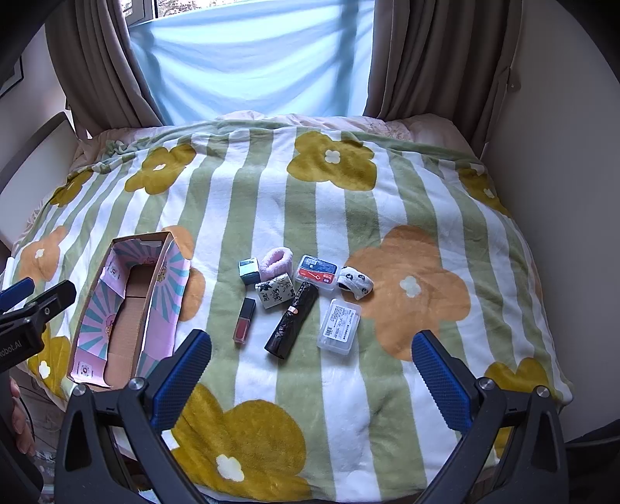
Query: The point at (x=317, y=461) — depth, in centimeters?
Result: 26.0 cm
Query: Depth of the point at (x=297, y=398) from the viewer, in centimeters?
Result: 31.7 cm
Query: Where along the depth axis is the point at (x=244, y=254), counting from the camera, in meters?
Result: 0.491 m
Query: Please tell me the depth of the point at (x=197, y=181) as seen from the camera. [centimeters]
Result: 56.6 cm
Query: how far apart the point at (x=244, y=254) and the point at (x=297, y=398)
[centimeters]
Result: 30.8 cm
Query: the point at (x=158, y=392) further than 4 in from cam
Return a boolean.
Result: False
